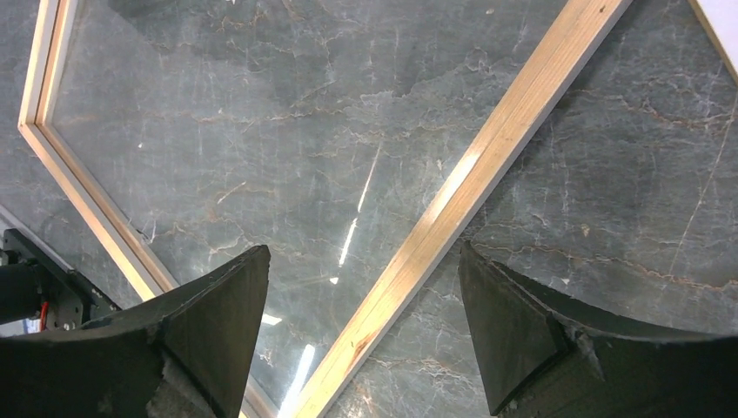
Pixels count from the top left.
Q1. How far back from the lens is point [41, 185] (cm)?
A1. roughly 42.5 cm

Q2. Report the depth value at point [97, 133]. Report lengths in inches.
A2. roughly 14.0 in

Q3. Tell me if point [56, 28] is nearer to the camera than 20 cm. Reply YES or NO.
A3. NO

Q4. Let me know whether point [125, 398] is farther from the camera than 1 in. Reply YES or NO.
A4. YES

